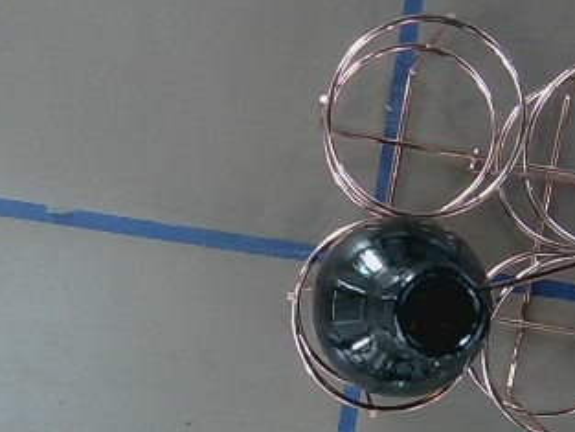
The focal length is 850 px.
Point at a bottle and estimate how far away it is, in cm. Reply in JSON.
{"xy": [401, 296], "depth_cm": 23.8}
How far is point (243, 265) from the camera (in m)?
0.491
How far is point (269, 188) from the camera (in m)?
0.485
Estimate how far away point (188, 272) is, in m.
0.491
